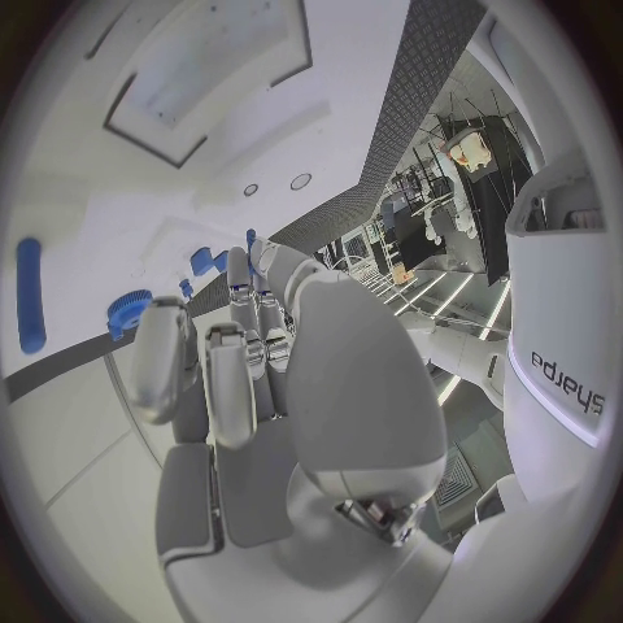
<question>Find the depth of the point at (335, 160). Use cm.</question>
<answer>14.6 centimetres.</answer>
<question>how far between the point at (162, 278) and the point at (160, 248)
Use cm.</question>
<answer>6.3 centimetres.</answer>
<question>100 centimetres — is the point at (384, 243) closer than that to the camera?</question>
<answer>No.</answer>
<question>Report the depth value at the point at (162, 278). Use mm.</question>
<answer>160 millimetres.</answer>
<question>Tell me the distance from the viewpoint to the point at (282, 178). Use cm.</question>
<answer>13.2 centimetres.</answer>
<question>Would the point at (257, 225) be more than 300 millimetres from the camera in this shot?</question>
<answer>No.</answer>
